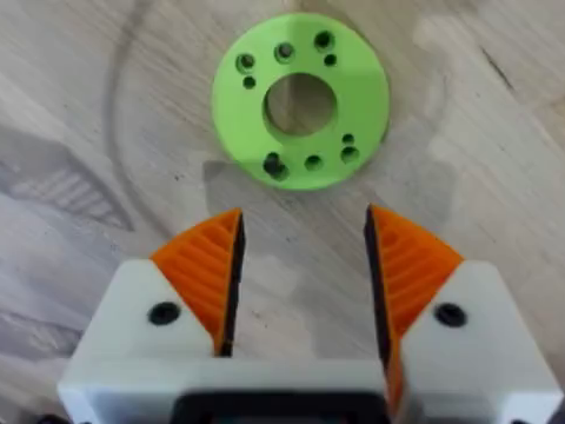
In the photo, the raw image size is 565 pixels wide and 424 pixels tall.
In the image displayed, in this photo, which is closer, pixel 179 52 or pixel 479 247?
pixel 179 52

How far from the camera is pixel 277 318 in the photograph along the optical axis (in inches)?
11.86

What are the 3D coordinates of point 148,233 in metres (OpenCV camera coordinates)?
(-0.083, 0.014, 0.272)

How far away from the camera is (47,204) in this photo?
0.264 m

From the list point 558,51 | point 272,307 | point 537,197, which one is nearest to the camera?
point 558,51

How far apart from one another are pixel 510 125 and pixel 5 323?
35.5cm

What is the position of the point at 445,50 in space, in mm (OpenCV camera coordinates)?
(83, -83, 216)

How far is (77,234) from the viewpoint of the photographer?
0.898 ft

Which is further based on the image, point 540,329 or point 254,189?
point 540,329

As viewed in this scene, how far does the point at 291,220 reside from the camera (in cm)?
26.4

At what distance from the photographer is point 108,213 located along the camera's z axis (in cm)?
26.6

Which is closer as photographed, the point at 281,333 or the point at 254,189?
the point at 254,189

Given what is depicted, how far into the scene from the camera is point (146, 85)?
229 millimetres

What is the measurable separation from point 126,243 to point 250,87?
0.133m

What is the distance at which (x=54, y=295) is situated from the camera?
0.297 meters

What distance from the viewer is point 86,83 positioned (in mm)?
229

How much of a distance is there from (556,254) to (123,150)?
27.4 centimetres

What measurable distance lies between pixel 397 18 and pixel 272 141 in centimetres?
8.7

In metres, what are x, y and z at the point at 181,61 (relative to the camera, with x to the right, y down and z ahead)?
(-0.052, -0.078, 0.223)

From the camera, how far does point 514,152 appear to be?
0.240 m

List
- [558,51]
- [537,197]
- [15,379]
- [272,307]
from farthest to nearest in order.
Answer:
1. [15,379]
2. [272,307]
3. [537,197]
4. [558,51]

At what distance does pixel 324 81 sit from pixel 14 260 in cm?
22.8

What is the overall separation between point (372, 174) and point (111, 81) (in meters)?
0.152
